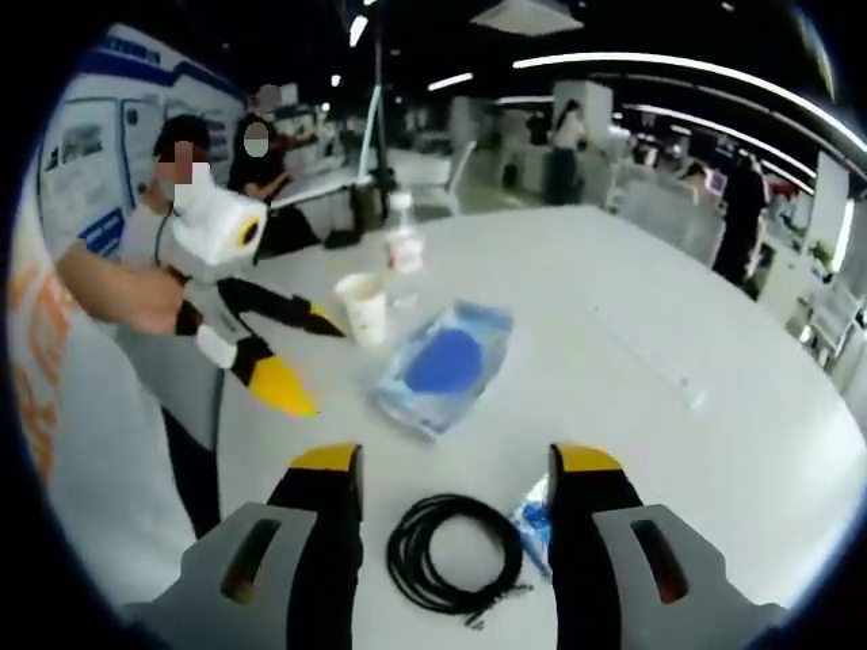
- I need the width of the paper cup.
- 50mm
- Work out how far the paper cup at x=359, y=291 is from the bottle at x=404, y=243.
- 91mm
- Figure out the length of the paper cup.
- 97mm
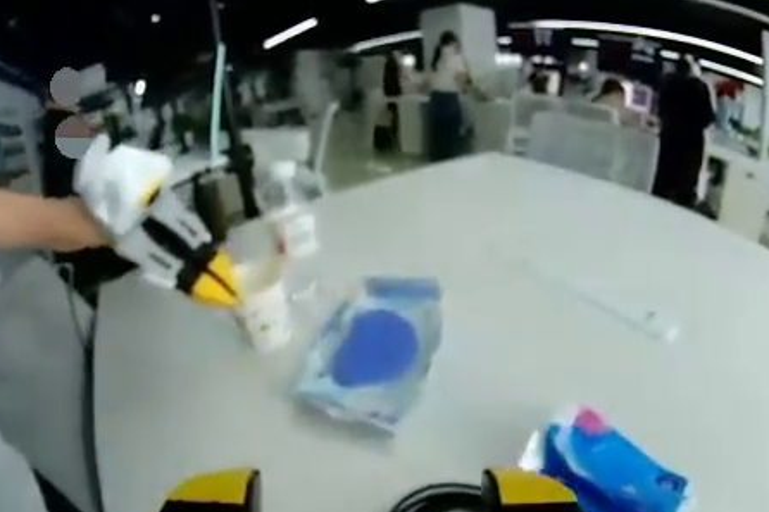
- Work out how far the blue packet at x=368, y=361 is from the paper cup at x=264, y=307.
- 116mm
